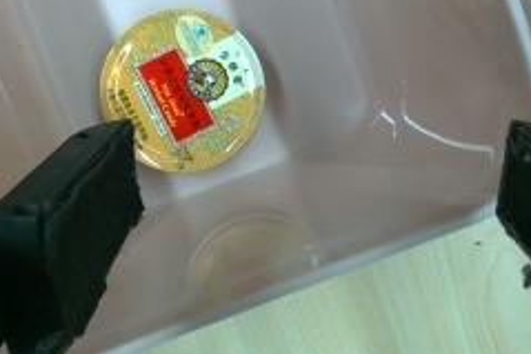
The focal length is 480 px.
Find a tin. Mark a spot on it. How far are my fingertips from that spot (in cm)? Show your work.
Where the fingertips would meet: pixel (312, 143), depth ≈ 11.2 cm
Tin: pixel (183, 90), depth ≈ 20.6 cm
Forward = object depth - fingertip depth = 20.6 - 11.2 = 9.4 cm
Right of the fingertips ≈ -4.8 cm
Down from the fingertips ≈ -1.7 cm
Distance = √(forward² + right² + down²) = √(9.4² + (-4.8)² + (-1.7)²) = 10.7 cm
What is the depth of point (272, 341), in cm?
24.2
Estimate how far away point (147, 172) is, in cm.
23.1
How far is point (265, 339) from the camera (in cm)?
24.2
